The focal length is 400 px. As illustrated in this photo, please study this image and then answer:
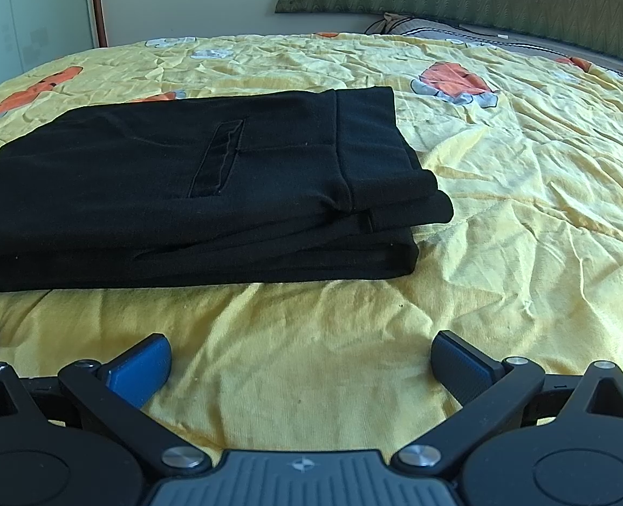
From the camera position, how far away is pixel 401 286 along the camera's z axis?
175mm

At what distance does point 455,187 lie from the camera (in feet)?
0.786

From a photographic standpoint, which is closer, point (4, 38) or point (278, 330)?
point (278, 330)

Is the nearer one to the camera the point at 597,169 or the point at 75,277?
the point at 75,277

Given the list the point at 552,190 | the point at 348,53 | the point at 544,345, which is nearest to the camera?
the point at 544,345

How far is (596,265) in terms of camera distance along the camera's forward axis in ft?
0.594

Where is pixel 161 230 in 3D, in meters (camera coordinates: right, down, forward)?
(-0.062, -0.009, 0.158)

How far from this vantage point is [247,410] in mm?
128

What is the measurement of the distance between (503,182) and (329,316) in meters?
0.166

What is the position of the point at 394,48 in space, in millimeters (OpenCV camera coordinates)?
(138, -336, 596)

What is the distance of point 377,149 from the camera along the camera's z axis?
0.217m

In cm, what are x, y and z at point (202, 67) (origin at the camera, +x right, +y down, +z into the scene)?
(-14.5, -24.7, 48.4)

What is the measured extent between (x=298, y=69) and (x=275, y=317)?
1.235 feet

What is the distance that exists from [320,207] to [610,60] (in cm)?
175.3

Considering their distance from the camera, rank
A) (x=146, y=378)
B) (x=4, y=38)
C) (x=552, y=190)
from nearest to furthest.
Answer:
(x=146, y=378) < (x=552, y=190) < (x=4, y=38)

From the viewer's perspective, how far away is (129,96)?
0.400m

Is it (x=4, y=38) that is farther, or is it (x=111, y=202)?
(x=4, y=38)

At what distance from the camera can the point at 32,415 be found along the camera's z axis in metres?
0.060

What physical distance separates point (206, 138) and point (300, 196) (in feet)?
0.331

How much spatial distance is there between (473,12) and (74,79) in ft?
4.349

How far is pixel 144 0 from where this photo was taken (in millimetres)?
1260

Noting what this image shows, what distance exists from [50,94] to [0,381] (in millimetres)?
522

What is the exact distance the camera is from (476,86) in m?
0.434
